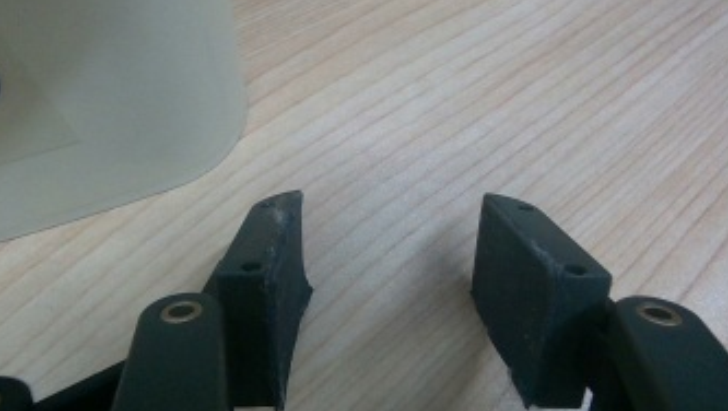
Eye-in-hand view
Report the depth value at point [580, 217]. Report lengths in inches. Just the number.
4.8
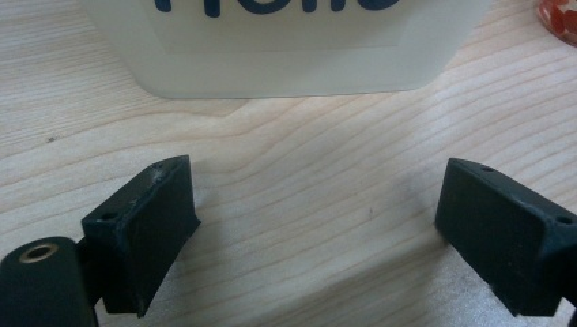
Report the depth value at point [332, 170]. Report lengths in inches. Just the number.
4.3
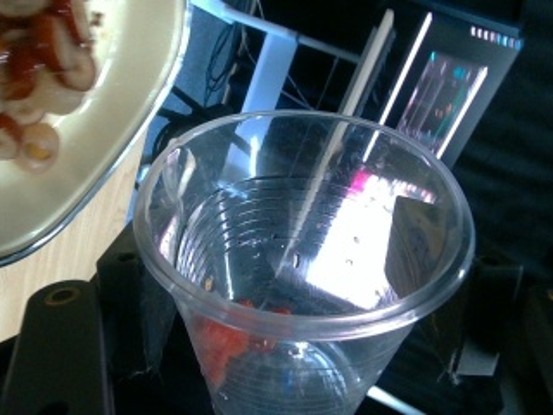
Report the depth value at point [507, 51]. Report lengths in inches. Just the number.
62.7
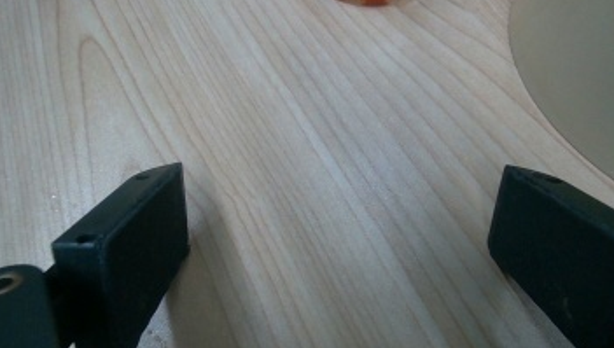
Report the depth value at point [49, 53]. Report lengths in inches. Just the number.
5.2
